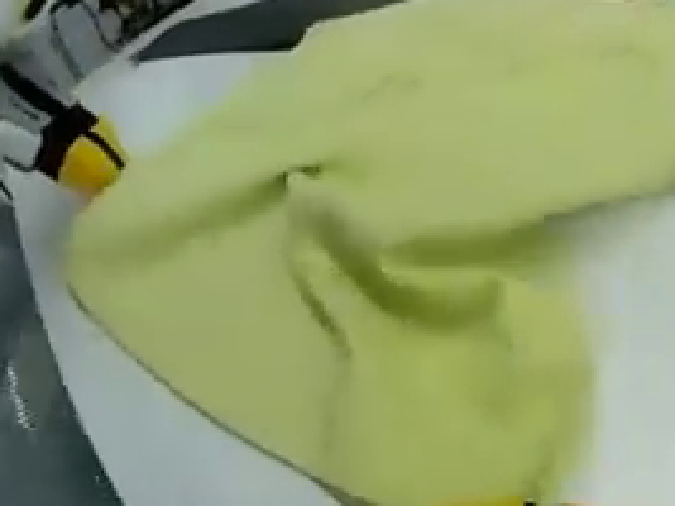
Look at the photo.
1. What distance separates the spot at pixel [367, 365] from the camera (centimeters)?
~16.8 cm
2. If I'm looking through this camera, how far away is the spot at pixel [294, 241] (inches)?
~8.9 in
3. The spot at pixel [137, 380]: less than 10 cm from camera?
no
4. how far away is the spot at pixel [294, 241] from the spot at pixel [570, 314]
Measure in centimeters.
~11.8 cm
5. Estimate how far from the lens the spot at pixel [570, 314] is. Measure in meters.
~0.155 m
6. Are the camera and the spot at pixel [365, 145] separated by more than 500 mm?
no
